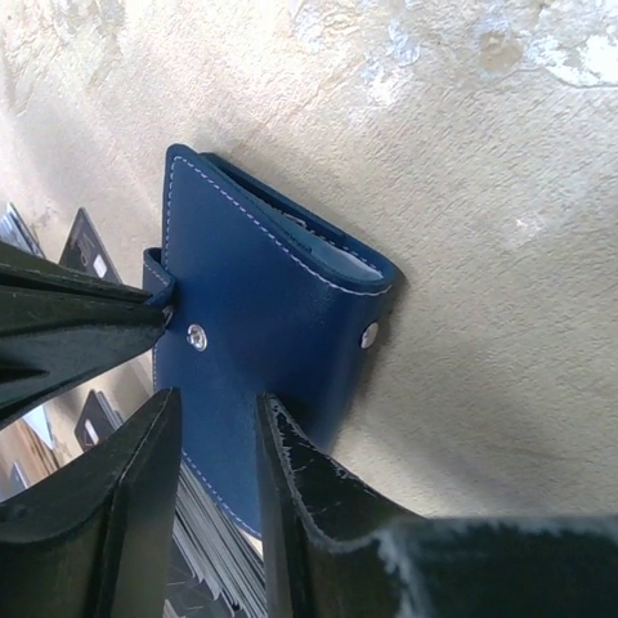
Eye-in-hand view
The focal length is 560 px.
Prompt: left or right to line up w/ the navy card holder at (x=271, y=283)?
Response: right

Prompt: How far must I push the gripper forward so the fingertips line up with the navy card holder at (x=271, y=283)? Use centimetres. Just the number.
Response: 1.5

